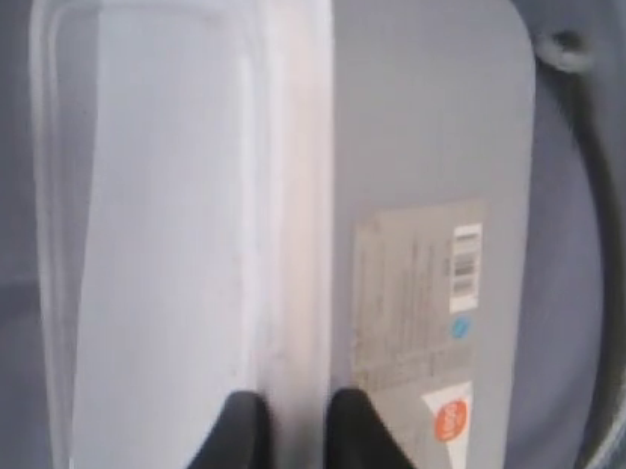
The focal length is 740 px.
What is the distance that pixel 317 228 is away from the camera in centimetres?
11.0

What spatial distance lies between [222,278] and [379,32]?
4.9 cm

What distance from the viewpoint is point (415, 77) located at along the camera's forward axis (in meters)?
0.12

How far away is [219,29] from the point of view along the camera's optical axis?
0.12 m

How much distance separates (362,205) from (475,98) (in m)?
0.04

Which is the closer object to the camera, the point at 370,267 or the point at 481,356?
the point at 370,267

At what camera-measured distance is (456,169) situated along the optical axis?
0.14 metres

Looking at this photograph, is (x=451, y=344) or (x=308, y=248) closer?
(x=308, y=248)

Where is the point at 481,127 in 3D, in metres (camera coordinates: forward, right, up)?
(0.141, 0.032, 0.020)

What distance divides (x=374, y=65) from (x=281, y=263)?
0.114ft

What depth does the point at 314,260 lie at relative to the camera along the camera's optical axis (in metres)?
0.11

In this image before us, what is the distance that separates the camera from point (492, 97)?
143 mm

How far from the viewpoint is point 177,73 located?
0.14 metres

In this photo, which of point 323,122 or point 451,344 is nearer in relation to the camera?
point 323,122

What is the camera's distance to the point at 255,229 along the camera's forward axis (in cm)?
11.5

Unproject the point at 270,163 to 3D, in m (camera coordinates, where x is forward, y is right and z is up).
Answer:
(0.111, -0.006, 0.011)

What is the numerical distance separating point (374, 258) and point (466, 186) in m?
0.03

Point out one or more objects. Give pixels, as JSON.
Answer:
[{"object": "container", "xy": [195, 249]}]
